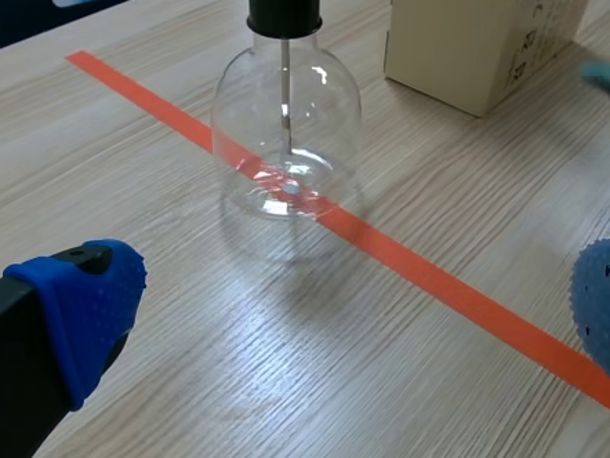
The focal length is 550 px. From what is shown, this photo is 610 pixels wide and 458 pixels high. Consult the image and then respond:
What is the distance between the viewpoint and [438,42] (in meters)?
0.415

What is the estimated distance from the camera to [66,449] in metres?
0.253

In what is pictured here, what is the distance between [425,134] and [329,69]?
13.3 centimetres

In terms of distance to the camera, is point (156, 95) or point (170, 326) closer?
point (170, 326)

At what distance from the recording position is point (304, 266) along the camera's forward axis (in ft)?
1.063

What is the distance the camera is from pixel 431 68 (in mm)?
432

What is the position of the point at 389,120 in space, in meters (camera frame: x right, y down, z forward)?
(0.066, -0.084, 0.422)

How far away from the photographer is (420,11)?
41.0cm

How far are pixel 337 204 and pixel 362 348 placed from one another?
107 millimetres

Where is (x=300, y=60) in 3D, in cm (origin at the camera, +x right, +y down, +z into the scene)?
(-0.2, -9.1, 29.5)

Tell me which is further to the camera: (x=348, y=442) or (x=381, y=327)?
(x=381, y=327)

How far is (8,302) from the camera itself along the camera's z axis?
3.04 inches

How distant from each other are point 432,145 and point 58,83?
318 millimetres

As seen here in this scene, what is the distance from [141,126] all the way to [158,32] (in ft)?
0.492

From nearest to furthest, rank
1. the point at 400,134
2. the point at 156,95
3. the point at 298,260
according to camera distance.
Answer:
1. the point at 298,260
2. the point at 400,134
3. the point at 156,95

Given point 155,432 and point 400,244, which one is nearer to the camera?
point 155,432

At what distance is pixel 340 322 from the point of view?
296 mm

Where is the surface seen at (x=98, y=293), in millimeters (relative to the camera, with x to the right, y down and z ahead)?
(-35, 11, 94)

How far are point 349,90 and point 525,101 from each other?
0.199 m

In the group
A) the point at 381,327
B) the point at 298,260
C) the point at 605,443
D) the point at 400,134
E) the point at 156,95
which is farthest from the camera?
the point at 156,95

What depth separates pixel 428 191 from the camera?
368 millimetres

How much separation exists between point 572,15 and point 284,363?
1.314ft

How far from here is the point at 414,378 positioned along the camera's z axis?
0.272m
